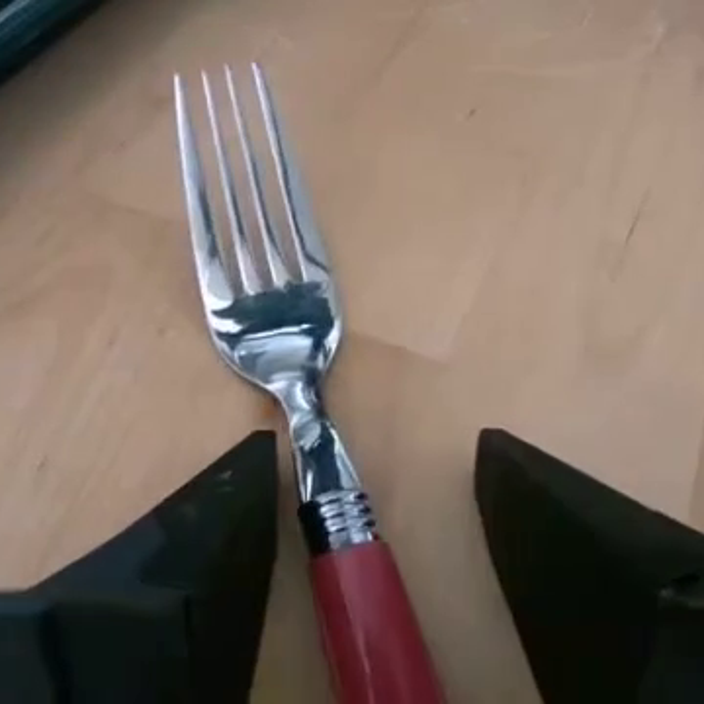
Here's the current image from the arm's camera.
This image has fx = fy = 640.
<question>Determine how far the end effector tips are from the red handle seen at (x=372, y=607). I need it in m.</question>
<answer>0.026 m</answer>
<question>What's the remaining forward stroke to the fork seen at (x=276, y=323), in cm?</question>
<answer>1.7 cm</answer>
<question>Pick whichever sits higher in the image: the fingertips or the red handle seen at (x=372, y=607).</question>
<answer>the fingertips</answer>
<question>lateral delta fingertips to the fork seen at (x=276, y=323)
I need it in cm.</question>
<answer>1.8 cm left</answer>
